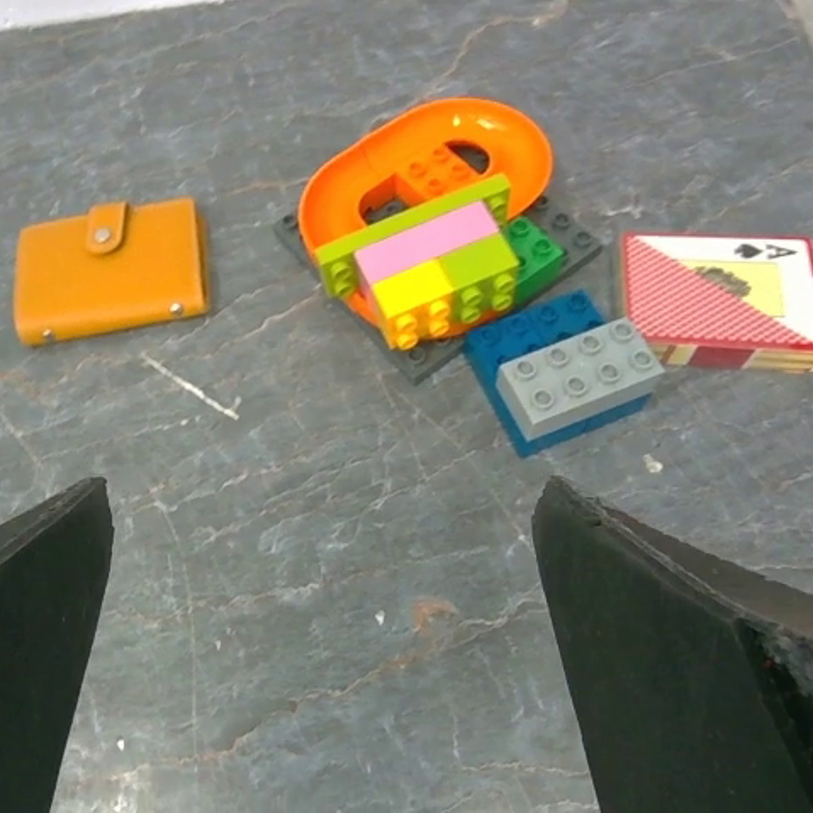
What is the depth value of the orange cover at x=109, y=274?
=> 15.9 in
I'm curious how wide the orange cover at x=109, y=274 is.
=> 4.2 in
